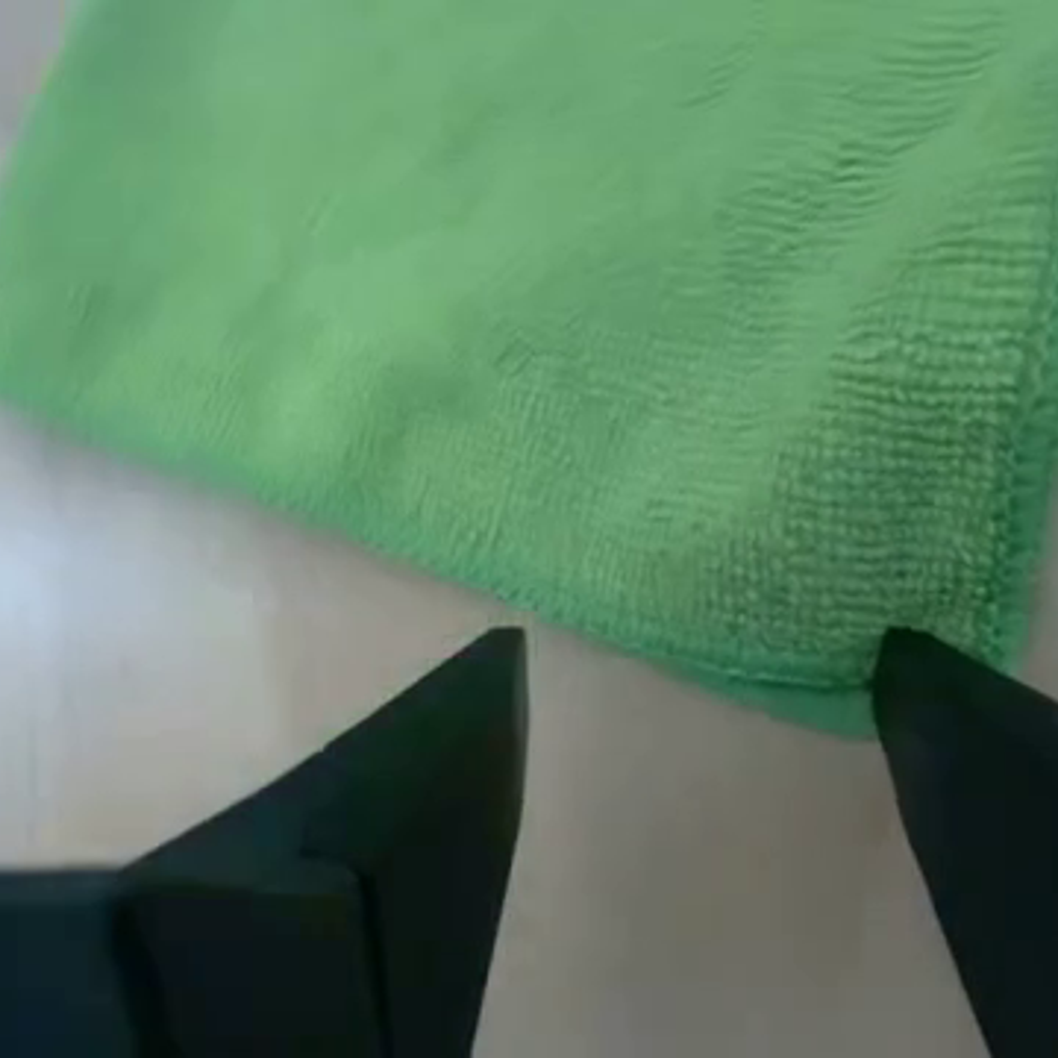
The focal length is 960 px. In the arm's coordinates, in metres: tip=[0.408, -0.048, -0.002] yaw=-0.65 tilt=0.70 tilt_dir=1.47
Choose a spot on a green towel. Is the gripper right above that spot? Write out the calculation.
Green towel: at (624, 295)
Where the gripper would land: (734, 695)
Gap right in the image ≈ -0.013 m
Gap up in the image ≈ 0.054 m
Image right, in the arm's axes = (cos(yaw), sin(yaw)) = (cos(-0.65), sin(-0.65)) = (0.796, -0.605)
Image up, in the arm's axes = (-sin(yaw), cos(yaw)) = (0.605, 0.796)
Move = gap right × image right + gap up × image up = -0.013 × (0.796, -0.605) + 0.054 × (0.605, 0.796) = (0.022, 0.051) m
Goal = tip + move = (0.408, -0.048) + (0.022, 0.051) = (0.430, 0.003) m
Length of the move = √(0.022² + 0.051²) = 0.056 m
Lined up (within 0.02 m)? 0.056 ≥ 0.02, so no
